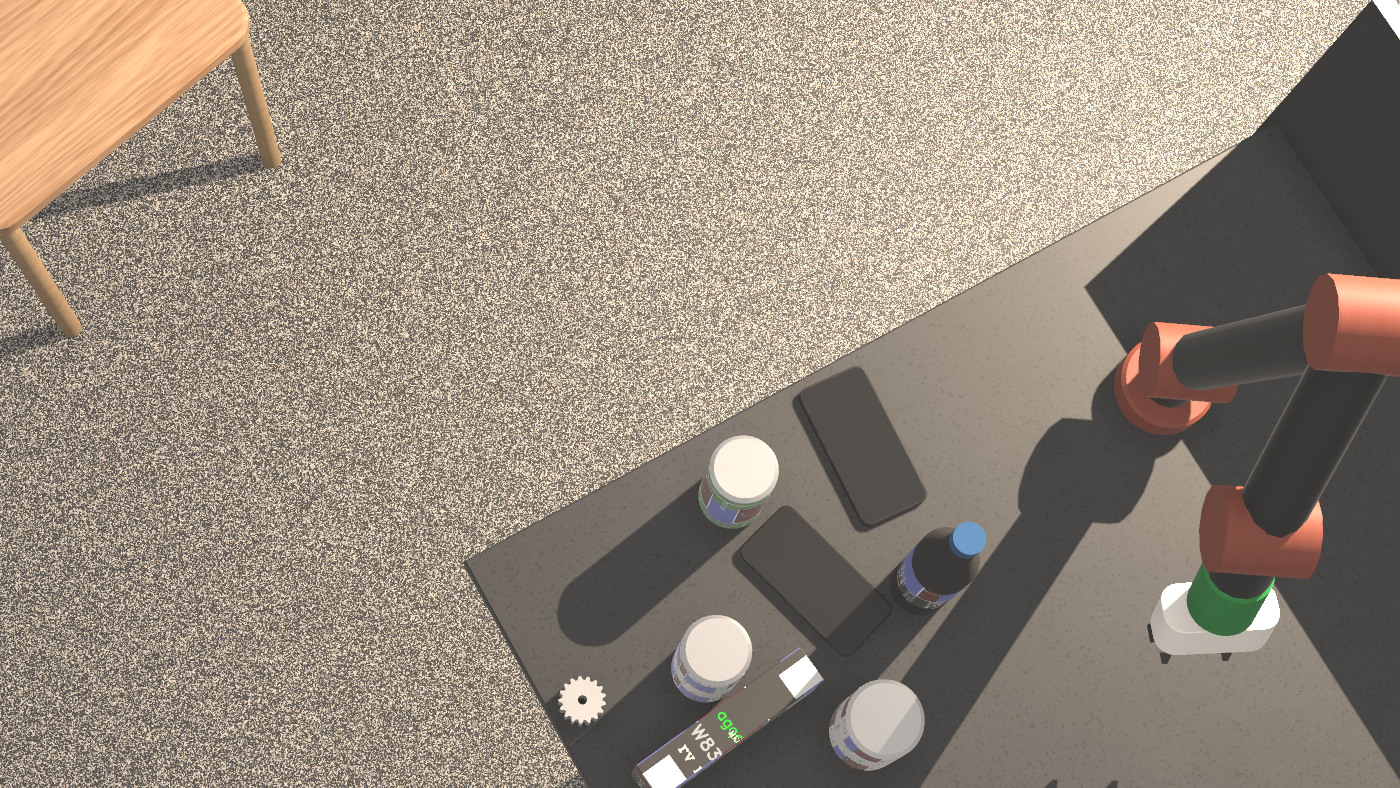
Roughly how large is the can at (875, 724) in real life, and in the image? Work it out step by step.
True span ≈ 7.2 cm
Opposite edges: (853, 693), (900, 757)
Span in the image = √((900 - 853)² + (757 - 693)²) = 79 px
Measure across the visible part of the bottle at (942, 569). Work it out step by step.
True span ≈ 5.8 cm
Opposite edges: (917, 544), (962, 588)
Span in the image = √((962 - 917)² + (588 - 544)²) = 63 px
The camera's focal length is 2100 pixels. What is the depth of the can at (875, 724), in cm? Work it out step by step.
Distance = focal length × true span / span in the image = 2100 × 7.2 / 79 = 191.4 cm
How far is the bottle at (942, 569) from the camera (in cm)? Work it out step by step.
Distance = focal length × true span / span in the image = 2100 × 5.8 / 63 = 193.3 cm
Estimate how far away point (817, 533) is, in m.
2.079
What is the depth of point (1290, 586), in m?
2.117
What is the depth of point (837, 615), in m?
2.058
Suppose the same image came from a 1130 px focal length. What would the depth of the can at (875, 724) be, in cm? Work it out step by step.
Distance = focal length × true span / span in the image = 1130 × 7.2 / 79 = 103.0 cm
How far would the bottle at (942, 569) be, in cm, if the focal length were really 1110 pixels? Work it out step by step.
Distance = focal length × true span / span in the image = 1110 × 5.8 / 63 = 102.2 cm
